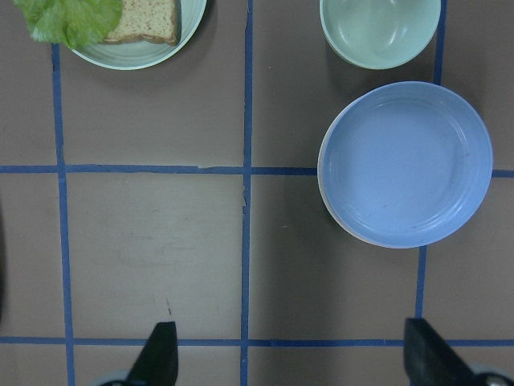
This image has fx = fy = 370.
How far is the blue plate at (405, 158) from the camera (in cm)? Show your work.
Actual size ~ 21.5 cm
Edges: (318, 164), (491, 164)
Size in pixels = 491 - 318 = 173 px
Distance = focal length * actual size / size in pixels = 370 * 21.5 / 173 = 46.0 cm
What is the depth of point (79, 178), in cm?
48.9
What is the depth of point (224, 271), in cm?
50.9
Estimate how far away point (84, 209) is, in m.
0.494
